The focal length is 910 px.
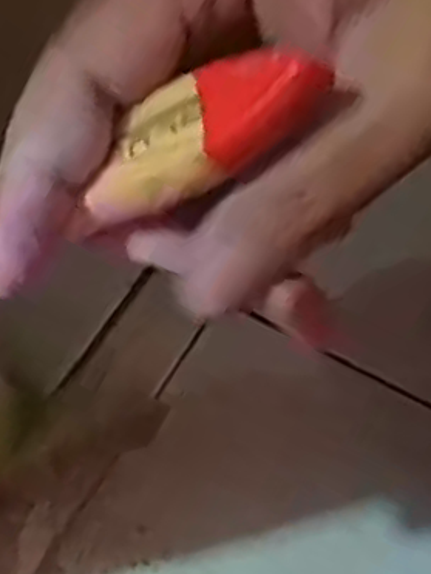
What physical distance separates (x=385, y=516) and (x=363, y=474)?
0.03 metres

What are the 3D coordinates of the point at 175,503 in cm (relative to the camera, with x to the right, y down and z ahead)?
(-2.9, 15.7, 65.0)

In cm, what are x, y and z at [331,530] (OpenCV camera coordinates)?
(8.2, 17.2, 64.1)

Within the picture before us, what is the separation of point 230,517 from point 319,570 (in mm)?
73

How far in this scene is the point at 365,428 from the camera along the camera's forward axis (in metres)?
0.68

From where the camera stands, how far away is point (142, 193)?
0.18 m

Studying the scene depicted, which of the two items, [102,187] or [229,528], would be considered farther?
[229,528]

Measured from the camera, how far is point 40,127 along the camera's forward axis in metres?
0.18

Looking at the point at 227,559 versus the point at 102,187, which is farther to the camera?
the point at 227,559

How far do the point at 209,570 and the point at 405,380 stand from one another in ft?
0.69

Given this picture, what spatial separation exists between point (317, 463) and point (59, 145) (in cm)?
52.3

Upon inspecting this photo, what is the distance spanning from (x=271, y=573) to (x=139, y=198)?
0.49m

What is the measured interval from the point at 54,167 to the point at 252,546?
50.2cm

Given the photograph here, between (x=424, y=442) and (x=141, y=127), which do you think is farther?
(x=424, y=442)

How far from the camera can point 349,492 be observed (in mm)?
662

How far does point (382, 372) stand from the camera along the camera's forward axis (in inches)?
27.49

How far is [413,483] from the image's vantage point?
663mm

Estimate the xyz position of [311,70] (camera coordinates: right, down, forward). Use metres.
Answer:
(0.017, -0.038, 0.169)

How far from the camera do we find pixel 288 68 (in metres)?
0.17

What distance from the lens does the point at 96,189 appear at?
18.8 cm

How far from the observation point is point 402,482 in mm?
663
